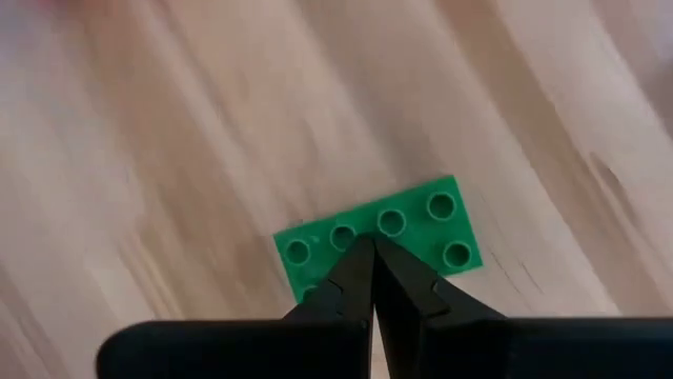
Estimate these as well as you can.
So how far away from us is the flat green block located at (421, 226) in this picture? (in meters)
Roughly 0.125 m
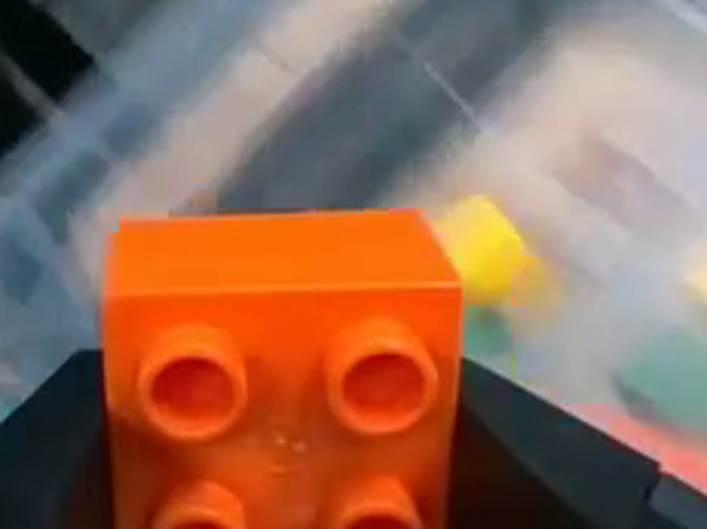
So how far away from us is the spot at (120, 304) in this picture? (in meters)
Roughly 0.086 m
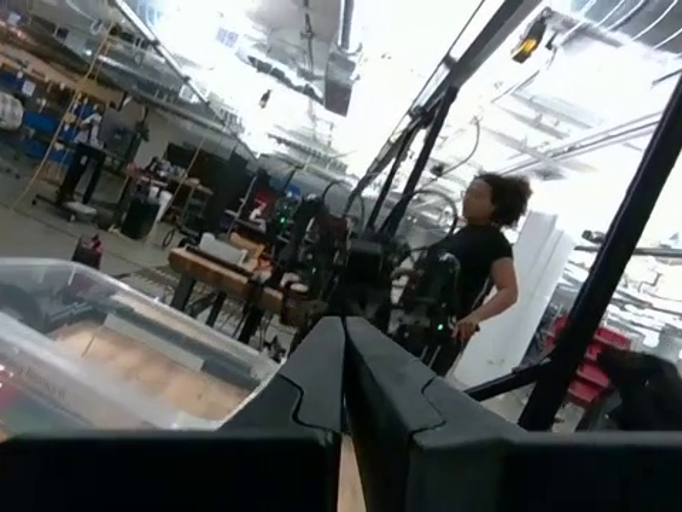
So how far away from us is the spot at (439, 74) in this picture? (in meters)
Roughly 3.033 m
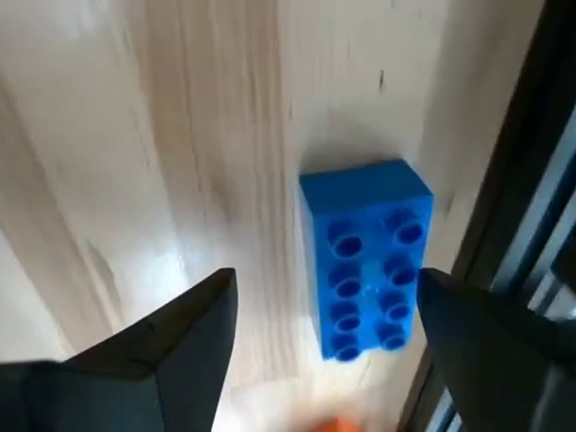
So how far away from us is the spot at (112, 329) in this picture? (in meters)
Roughly 0.133 m
